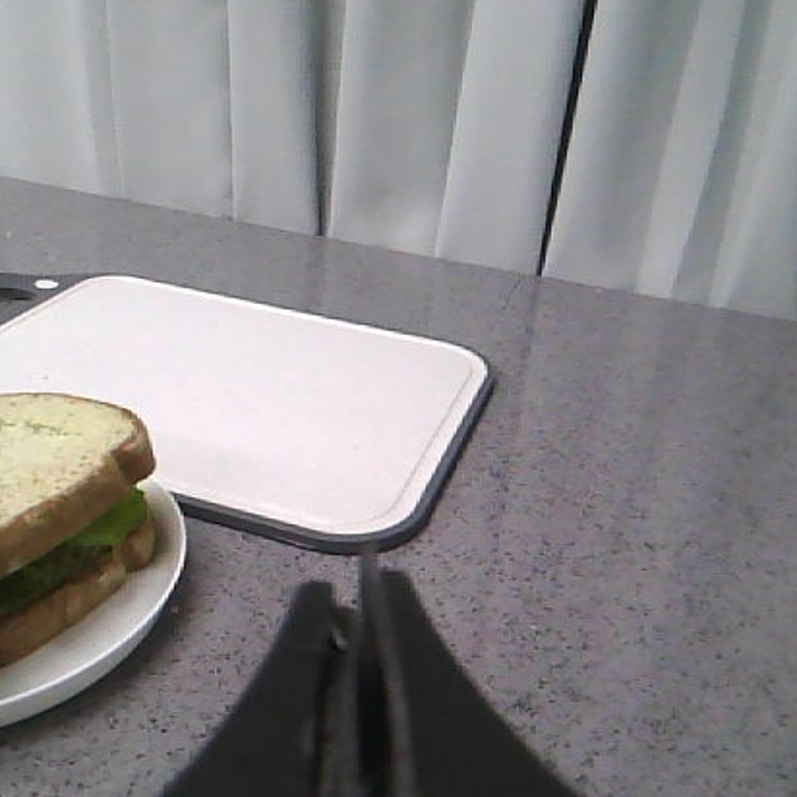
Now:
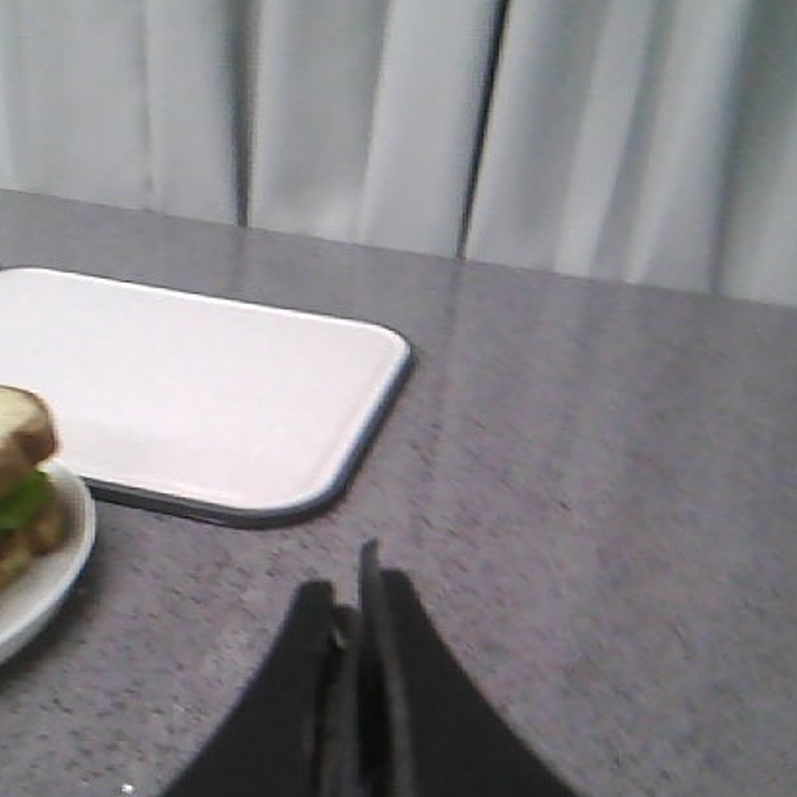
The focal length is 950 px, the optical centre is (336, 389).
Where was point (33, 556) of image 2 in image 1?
[128, 571]
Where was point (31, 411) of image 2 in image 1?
[130, 429]
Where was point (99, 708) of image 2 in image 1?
[193, 731]
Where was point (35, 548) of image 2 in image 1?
[130, 564]
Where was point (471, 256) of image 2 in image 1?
[550, 273]
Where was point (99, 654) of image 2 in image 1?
[192, 674]
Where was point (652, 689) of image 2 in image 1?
[742, 742]
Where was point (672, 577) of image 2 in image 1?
[761, 624]
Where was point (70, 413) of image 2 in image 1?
[159, 427]
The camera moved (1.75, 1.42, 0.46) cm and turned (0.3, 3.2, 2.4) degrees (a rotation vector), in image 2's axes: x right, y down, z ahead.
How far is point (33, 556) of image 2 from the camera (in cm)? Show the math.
In image 1: (128, 571)
Lens distortion: small
Corrected for the turn = (128, 571) rotated by (-0.3, -3.2, -2.4) degrees = (79, 589)
Parallax in x = 79 - 33 = 46 px
Pixels from centre = 79 - 336 = -257 px
Depth = (focal length * move right - pixels from centre * move ahead) / parallax = (950 * 1.75 - (-257) * 0.46) / 46 = (1662.5 - (-118.22)) / 46 = 1780.72 / 46 = 38.7 cm
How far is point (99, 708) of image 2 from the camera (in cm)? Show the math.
In image 1: (193, 731)
Lens distortion: small
Corrected for the turn = (193, 731) rotated by (-0.3, -3.2, -2.4) degrees = (153, 747)
Parallax in x = 153 - 99 = 54 px
Pixels from centre = 153 - 336 = -183 px
Depth = (focal length * move right - pixels from centre * move ahead) / parallax = (950 * 1.75 - (-183) * 0.46) / 54 = (1662.5 - (-84.18)) / 54 = 1746.68 / 54 = 32.3 cm
